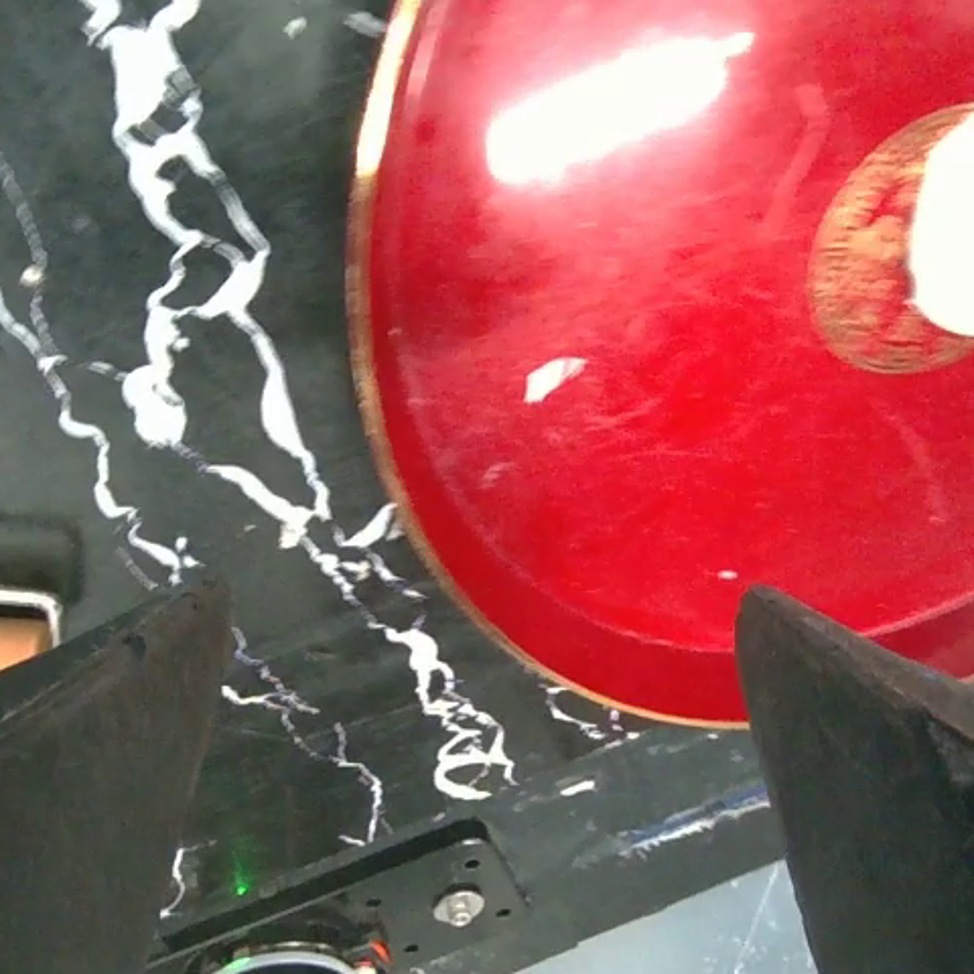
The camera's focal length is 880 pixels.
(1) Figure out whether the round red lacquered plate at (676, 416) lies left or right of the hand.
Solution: Right
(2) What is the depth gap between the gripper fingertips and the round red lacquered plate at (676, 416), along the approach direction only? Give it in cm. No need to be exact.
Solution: 9 centimeters
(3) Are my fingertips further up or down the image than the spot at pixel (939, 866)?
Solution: Up
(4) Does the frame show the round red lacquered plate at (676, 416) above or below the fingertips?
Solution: Above
